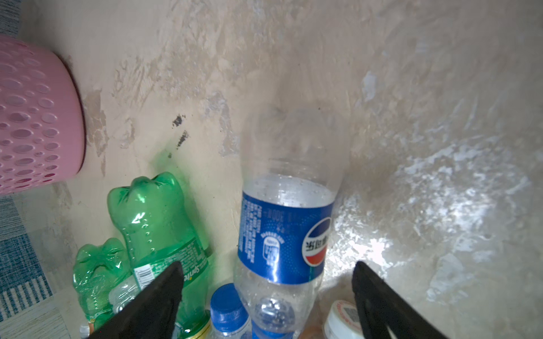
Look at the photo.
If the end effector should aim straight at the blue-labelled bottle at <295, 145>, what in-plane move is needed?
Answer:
Go 0.022 metres right and 0.037 metres up.
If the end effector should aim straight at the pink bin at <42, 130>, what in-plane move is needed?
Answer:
Go 0.293 metres left and 0.017 metres up.
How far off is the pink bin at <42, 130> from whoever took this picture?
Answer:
I'd say 0.249 metres.
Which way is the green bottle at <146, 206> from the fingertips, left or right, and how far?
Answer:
Should be 0.105 metres left.
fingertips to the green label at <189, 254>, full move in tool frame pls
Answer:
In the gripper's frame, the offset from the fingertips to the green label at <189, 254> is 0.071 metres left, 0.060 metres down and 0.063 metres forward.
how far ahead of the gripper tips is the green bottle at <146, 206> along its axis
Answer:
0.075 metres ahead.
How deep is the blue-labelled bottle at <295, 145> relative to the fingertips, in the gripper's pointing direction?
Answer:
Roughly 0.074 metres.
